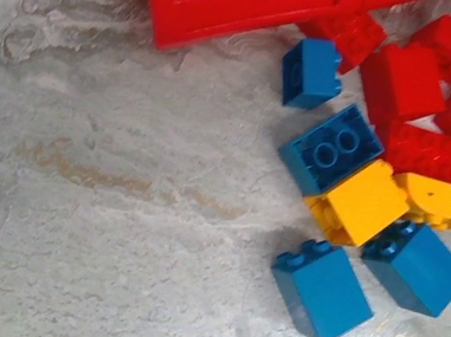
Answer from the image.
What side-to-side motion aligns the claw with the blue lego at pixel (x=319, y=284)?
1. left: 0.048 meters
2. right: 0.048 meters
2
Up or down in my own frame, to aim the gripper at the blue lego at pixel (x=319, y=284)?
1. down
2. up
1
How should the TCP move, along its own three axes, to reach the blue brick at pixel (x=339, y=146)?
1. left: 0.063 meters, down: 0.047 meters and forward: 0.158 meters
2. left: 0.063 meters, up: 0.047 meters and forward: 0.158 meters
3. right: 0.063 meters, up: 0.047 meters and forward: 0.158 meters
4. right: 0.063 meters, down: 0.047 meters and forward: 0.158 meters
4
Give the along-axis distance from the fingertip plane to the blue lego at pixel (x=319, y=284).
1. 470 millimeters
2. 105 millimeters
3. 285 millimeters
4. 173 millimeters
2
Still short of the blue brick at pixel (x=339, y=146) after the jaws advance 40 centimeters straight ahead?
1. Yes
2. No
2
